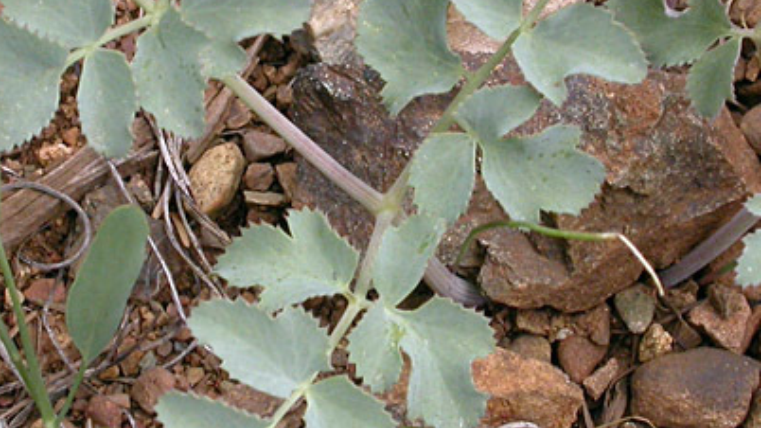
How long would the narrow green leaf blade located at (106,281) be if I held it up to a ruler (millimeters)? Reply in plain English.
Measured along its longest side, the narrow green leaf blade located at (106,281) is about 24 millimeters.

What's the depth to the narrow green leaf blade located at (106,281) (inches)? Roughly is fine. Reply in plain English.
Along the camera's viewing axis, the narrow green leaf blade located at (106,281) is 11 inches out.

